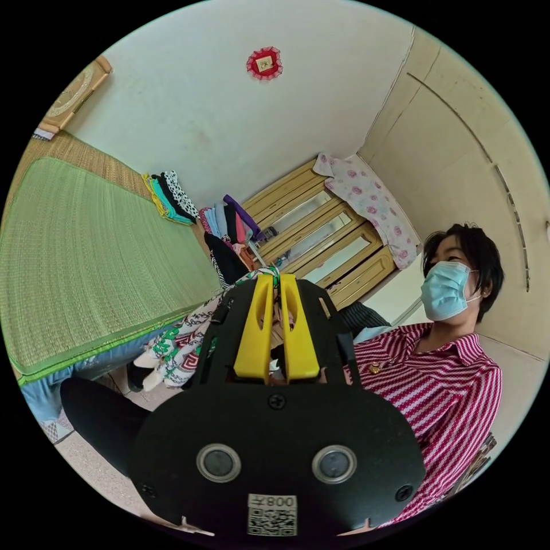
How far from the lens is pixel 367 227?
1890 millimetres

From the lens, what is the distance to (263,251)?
209.4cm

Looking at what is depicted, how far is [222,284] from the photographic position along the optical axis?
119.0cm

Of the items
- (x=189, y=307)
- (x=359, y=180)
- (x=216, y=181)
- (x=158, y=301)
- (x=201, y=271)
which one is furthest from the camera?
(x=359, y=180)

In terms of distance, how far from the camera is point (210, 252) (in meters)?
1.35

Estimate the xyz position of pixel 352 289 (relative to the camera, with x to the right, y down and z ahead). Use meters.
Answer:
(0.943, 0.116, 1.931)

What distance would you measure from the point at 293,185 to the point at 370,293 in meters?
1.79

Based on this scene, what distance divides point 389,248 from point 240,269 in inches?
74.08

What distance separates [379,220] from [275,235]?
1392 mm

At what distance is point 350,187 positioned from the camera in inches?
72.74

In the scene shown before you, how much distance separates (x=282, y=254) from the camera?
2.09 m

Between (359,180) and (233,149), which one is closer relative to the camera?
(233,149)

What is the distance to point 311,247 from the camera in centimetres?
204.9

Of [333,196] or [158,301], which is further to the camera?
[333,196]

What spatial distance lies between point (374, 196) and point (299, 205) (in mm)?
1072

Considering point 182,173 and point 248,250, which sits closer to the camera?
point 182,173

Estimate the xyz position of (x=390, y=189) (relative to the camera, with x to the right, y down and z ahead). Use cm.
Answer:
(209.5, -169.5, 228.4)

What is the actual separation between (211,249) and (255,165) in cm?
113.7

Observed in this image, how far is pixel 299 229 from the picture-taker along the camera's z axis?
204.1cm

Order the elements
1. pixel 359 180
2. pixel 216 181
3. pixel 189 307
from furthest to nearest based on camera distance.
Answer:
pixel 359 180, pixel 216 181, pixel 189 307

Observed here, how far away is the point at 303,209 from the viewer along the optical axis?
2047 millimetres

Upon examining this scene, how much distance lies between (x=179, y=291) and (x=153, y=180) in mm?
917

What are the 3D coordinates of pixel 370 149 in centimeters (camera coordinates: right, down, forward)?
(169.2, -239.6, 207.4)
